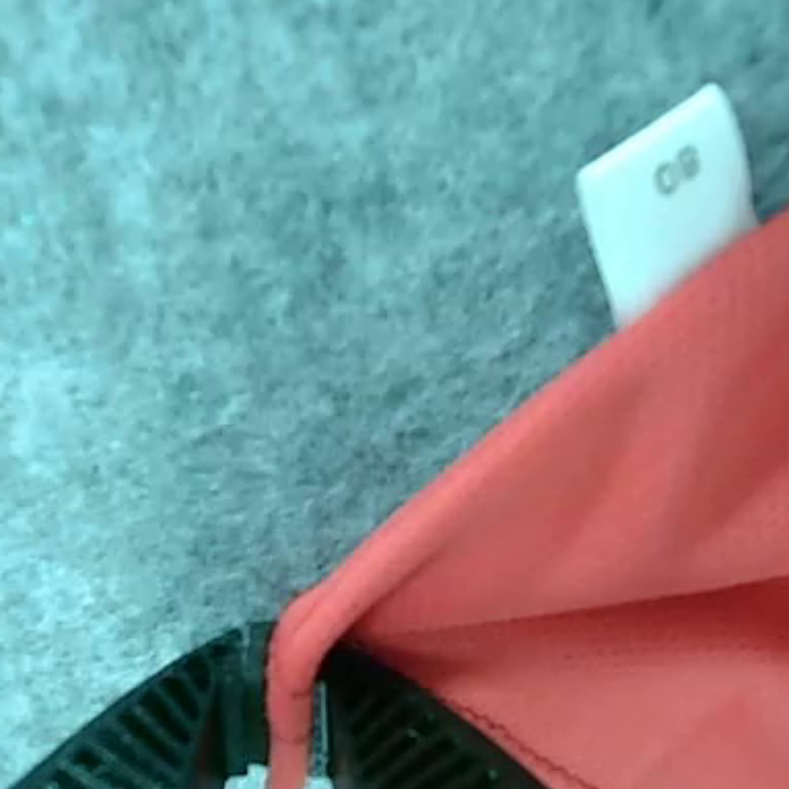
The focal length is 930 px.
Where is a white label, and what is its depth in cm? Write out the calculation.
Position in the image: (664, 202)
Endpoints: (625, 141), (705, 261)
Size in the image = √((705 - 625)² + (261 - 141)²) = 144 px
True size ≈ 1.4 cm
Depth = focal length · true size / size in the image = 930 · 1.4 / 144 = 9.0 cm
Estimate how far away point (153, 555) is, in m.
0.112
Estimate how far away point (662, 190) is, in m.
0.092
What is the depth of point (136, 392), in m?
0.102
